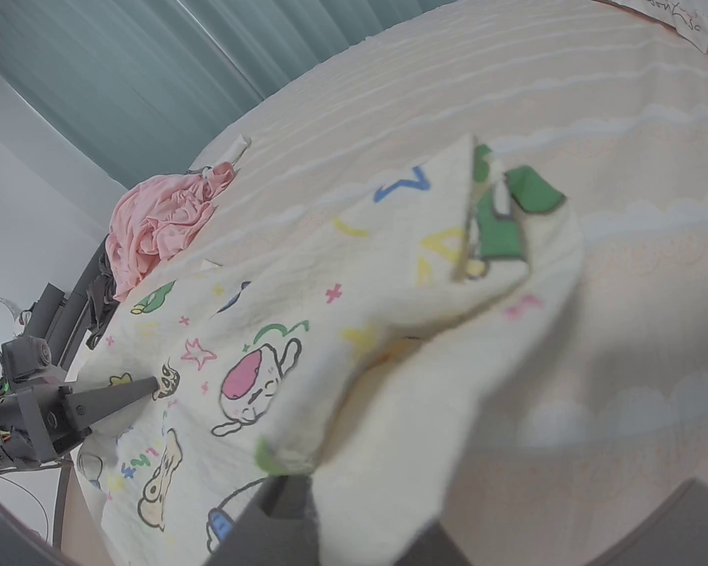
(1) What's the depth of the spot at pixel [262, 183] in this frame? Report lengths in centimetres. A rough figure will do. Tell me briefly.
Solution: Its depth is about 31 cm.
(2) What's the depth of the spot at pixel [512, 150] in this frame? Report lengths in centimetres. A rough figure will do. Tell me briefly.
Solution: Its depth is about 14 cm.
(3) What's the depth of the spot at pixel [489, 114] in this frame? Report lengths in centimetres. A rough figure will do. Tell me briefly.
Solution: Its depth is about 16 cm.
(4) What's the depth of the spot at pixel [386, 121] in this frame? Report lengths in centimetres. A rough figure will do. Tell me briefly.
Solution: Its depth is about 23 cm.
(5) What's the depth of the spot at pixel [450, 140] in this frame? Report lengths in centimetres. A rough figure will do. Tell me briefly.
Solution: Its depth is about 17 cm.
